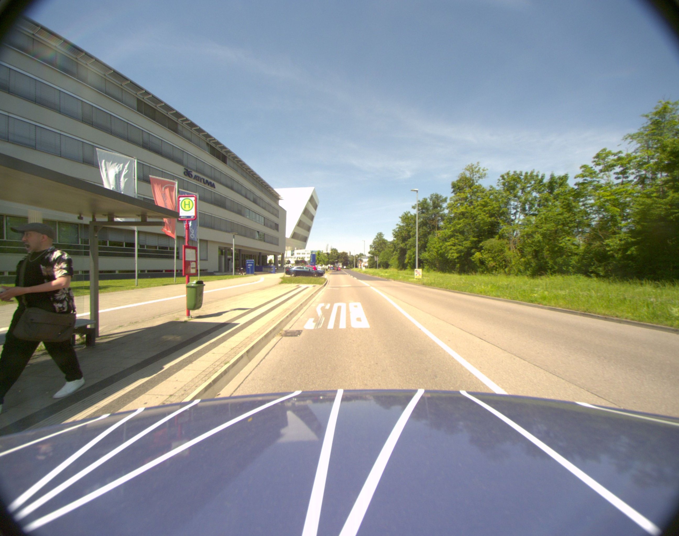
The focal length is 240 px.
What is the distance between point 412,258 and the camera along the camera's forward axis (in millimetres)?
58391

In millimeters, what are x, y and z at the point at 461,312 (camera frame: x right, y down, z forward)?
(4376, 1508, 8613)

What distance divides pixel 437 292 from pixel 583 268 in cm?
1365

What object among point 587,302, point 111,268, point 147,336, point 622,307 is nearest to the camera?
point 147,336

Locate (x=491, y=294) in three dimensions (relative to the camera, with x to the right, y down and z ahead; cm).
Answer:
(761, 119, 1204)

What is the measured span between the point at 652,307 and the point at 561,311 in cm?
197

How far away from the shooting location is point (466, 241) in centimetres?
3383

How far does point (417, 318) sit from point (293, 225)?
6631 centimetres

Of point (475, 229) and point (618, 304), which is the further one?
point (475, 229)

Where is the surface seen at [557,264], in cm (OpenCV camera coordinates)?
(1894, -52, 2082)

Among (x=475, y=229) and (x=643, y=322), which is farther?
(x=475, y=229)

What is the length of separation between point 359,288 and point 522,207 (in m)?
26.4

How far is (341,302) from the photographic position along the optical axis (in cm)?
1058

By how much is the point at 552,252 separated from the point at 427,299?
1742cm

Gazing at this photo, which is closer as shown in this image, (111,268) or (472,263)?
(111,268)

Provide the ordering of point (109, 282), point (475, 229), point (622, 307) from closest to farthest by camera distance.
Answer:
point (622, 307), point (109, 282), point (475, 229)

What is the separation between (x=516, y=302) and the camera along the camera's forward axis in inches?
406

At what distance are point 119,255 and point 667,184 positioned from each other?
126ft

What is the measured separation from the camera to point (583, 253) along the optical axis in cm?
1854

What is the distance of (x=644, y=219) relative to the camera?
12.2 meters

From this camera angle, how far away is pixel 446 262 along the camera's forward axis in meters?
40.7

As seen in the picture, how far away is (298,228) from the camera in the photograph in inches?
2860

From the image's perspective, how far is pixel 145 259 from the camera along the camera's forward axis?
78.8 ft
